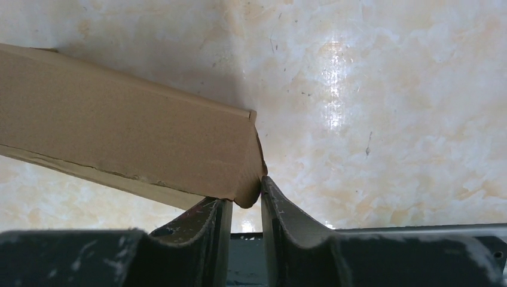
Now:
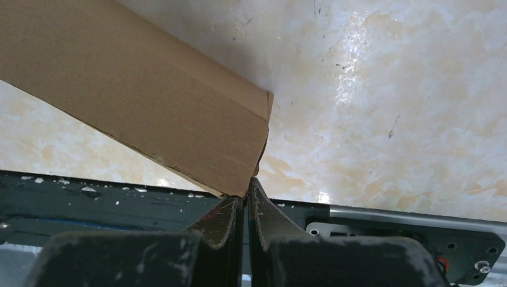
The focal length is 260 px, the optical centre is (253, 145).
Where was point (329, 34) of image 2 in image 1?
[289, 67]
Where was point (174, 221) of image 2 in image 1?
hidden
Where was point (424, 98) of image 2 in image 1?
[391, 112]
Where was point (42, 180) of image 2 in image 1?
hidden
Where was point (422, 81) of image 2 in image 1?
[386, 96]
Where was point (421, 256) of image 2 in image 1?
on the gripper
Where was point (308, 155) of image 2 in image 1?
[292, 182]
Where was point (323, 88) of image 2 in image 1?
[294, 116]
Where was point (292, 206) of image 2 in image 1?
hidden
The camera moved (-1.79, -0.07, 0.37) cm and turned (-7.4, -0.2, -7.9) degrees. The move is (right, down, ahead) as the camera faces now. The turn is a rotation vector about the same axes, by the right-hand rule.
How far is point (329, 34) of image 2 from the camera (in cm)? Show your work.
Same point in image 1: (289, 67)
Lens distortion: small
Without the rotation = (289, 67) rotated by (7.4, 0.2, 7.9) degrees = (305, 35)
Disparity in x = 305 − 329 = -24 px
Pixels from centre = 305 − 253 = 52 px
Depth = (focal length × move right − pixels from centre × move ahead) / disparity = (260 × (-1.79) − 52 × 0.37) / (-24) = (-465.4 − 19.24) / (-24) = -484.64 / (-24) = 20.2 cm
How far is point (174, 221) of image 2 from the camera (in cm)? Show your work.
Same point in image 1: hidden, so can't triangulate
Depth ≈ 30.5 cm
